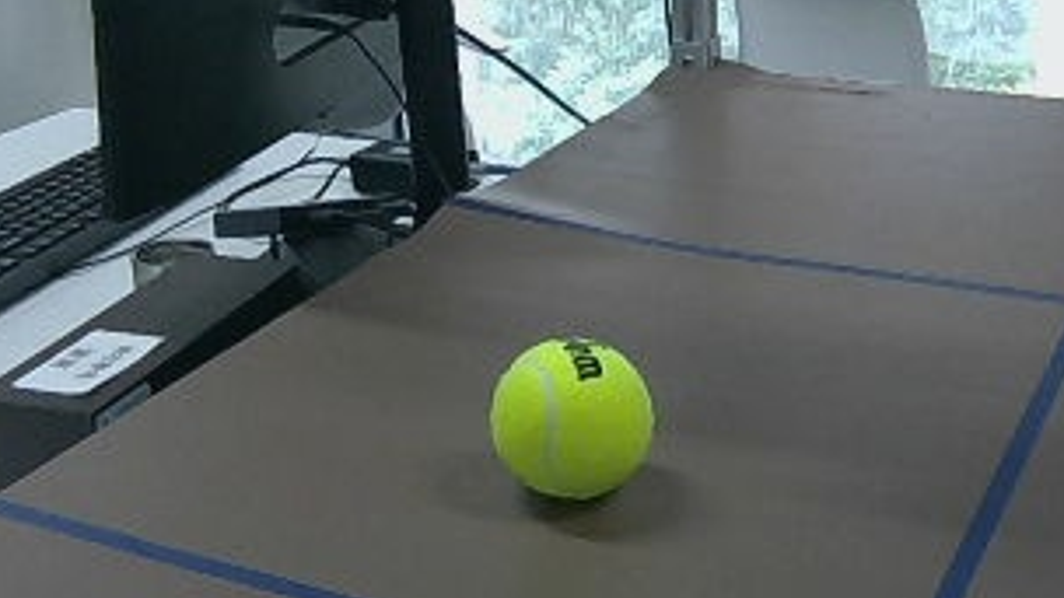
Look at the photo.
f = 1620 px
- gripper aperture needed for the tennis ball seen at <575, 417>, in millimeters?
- 67 mm
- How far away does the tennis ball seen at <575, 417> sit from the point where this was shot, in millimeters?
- 669 mm
